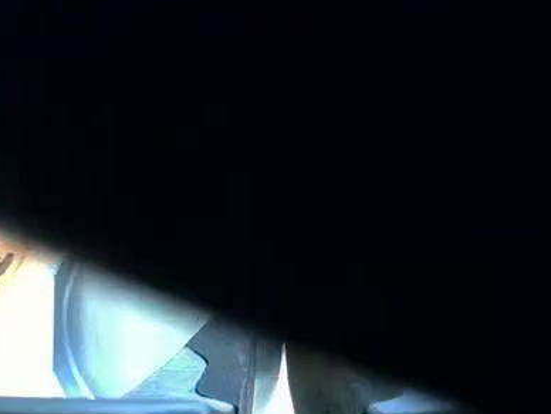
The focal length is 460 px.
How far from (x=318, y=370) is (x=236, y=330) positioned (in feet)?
0.052

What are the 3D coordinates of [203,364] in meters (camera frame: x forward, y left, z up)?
(0.066, 0.011, -0.023)

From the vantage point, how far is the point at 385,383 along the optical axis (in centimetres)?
6.4

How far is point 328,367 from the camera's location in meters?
0.077

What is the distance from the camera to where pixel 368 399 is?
0.199 ft

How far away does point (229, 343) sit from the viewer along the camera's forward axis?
0.243ft

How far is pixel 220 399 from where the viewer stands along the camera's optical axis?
0.056 metres

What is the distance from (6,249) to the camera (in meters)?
0.138

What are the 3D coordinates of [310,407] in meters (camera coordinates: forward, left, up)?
(0.084, -0.006, -0.037)

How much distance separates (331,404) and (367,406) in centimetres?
1.5

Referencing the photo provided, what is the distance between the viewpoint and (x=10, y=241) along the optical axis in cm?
13.8

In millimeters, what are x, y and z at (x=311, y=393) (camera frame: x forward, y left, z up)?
(83, -6, -34)

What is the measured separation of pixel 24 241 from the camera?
0.139 m

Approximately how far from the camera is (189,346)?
72 millimetres

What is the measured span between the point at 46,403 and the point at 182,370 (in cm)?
3.2
